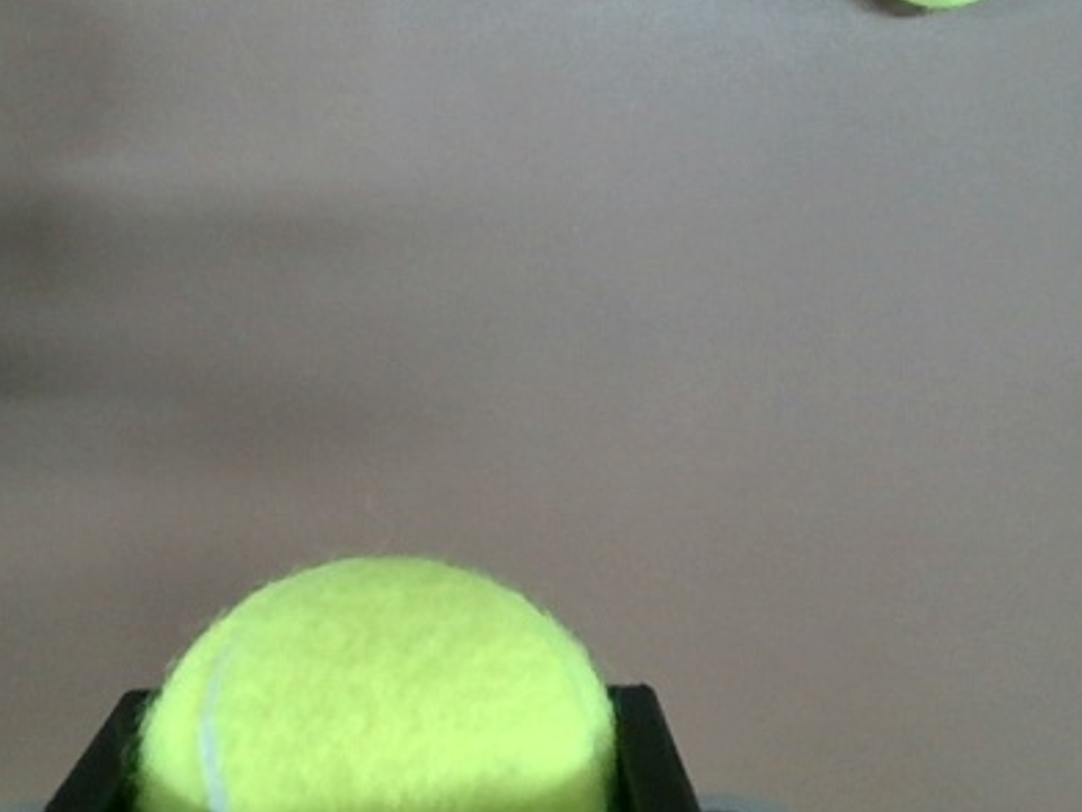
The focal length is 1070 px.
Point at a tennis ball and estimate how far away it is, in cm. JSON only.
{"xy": [376, 752], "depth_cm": 12.3}
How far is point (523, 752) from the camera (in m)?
0.126
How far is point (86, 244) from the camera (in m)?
0.567
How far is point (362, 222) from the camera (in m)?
0.560
